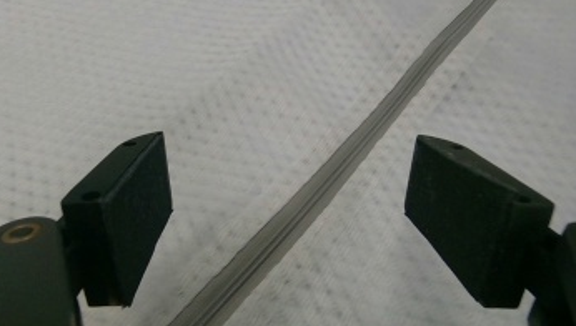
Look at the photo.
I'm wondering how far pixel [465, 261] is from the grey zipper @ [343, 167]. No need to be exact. 7 centimetres
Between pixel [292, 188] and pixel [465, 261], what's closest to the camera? Pixel [465, 261]
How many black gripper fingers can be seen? Two fingers
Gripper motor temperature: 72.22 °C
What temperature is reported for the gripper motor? 72.22 °C
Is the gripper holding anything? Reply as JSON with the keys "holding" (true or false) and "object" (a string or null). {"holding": false, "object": null}
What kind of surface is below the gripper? It is a white, textured fabric-like surface with small dimples.
